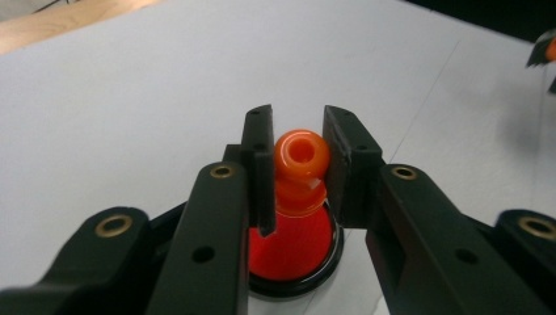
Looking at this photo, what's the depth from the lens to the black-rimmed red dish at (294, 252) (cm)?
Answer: The black-rimmed red dish at (294, 252) sits about 13.8 centimeters away.
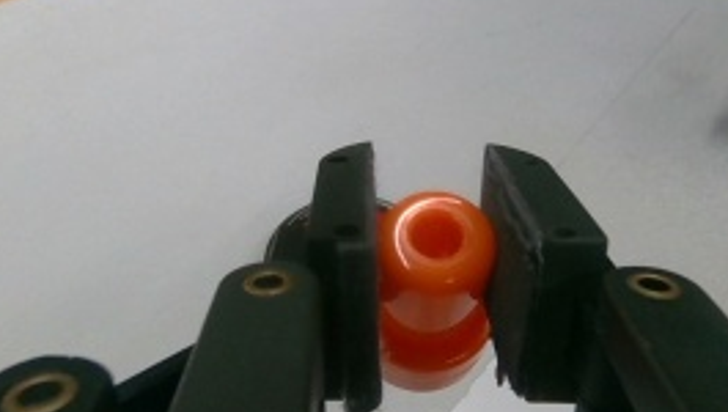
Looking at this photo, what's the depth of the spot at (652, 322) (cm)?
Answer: The spot at (652, 322) sits about 6.7 centimeters away.
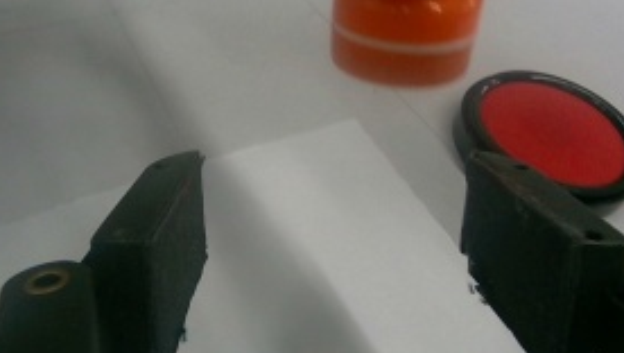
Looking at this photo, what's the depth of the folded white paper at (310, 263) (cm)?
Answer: The folded white paper at (310, 263) sits about 15.2 centimeters away.
